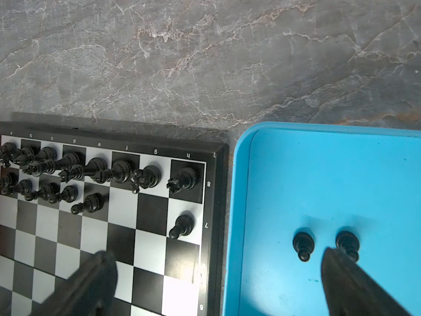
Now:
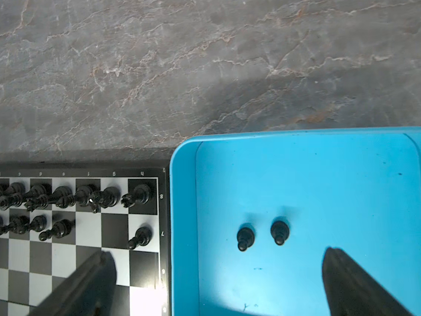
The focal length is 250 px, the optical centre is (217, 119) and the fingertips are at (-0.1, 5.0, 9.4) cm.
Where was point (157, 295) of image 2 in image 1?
[194, 290]
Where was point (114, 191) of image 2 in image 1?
[155, 170]
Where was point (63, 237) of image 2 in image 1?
[95, 212]
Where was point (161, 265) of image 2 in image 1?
[202, 259]
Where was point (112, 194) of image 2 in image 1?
[154, 175]
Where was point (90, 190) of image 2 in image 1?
[128, 166]
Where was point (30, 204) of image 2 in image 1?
[65, 174]
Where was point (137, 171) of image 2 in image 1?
[183, 152]
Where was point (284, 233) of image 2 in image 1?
[354, 247]
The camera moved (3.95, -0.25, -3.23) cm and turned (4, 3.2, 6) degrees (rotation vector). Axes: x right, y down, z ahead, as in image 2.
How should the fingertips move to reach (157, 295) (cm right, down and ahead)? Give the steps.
In image 1: (194, 290)
Lens distortion: small
With the camera's turn undone = (194, 290) rotated by (-4, -3.2, -6) degrees = (198, 320)
Disparity in x = 198 − 157 = 41 px
Pixels from centre = 198 − 217 = -19 px
Depth = (focal length × move right − pixels from centre × move ahead) ÷ disparity = (250 × 3.95 − (-19) × (-3.23)) ÷ 41 = (987.5 − 61.37) ÷ 41 = 926.13 ÷ 41 = 22.6 cm
Right of the camera ≈ -5.5 cm
Down from the camera ≈ 14.9 cm
Offset = (right, down, depth) − fingertips = (-5.5, 14.9, 22.6) − (-0.1, 5.0, 9.4) = (-5.4, 9.9, 13.2) cm
Between the fingers? no
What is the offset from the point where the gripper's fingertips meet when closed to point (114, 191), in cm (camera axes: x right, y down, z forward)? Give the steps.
In image 1: (155, 170)
Lens distortion: small
With the camera's turn undone = (155, 170) rotated by (-4, -3.2, -6) degrees = (146, 197)
Disparity in x = 146 − 114 = 32 px
Pixels from centre = 146 − 217 = -71 px
Depth = (focal length × move right − pixels from centre × move ahead) ÷ disparity = (250 × 3.95 − (-71) × (-3.23)) ÷ 32 = (987.5 − 229.33) ÷ 32 = 758.17 ÷ 32 = 23.7 cm
Right of the camera ≈ -9.8 cm
Down from the camera ≈ 6.4 cm
Offset = (right, down, depth) − fingertips = (-9.8, 6.4, 23.7) − (-0.1, 5.0, 9.4) = (-9.7, 1.4, 14.3) cm
Between the fingers? no
